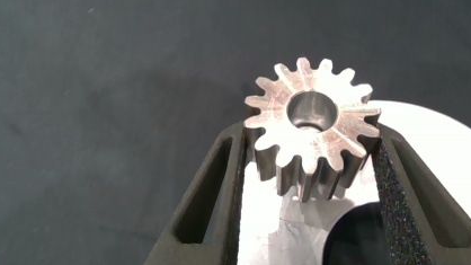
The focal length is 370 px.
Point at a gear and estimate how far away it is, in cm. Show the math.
Position in the image: (313, 133)
Opposite edges: (251, 147), (377, 108)
Size in pixels = √((377 - 251)² + (147 - 108)²) = 132 px
Physical size ≈ 3.9 cm
Depth = focal length · physical size / size in pixels = 370 · 3.9 / 132 = 10.9 cm
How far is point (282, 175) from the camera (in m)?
0.11
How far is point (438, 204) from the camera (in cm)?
9.0
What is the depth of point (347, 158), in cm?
10.9
